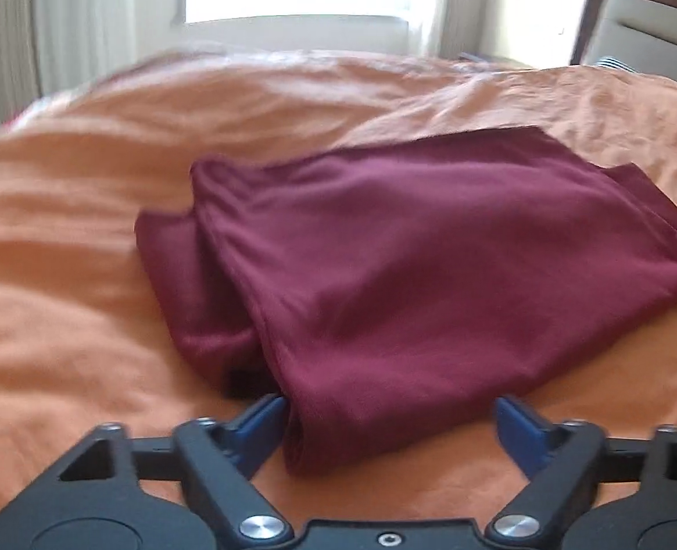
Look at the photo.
Please identify which of the orange sheet at [66, 269] and pixel [185, 45] is nearest the camera.
a) pixel [185, 45]
b) the orange sheet at [66, 269]
-> b
So which is further, pixel [362, 73] or pixel [157, 142]?
a) pixel [362, 73]
b) pixel [157, 142]
-> a
Guess how far pixel [475, 215] is from the lens.
a) 283 mm
b) 530 mm
-> a
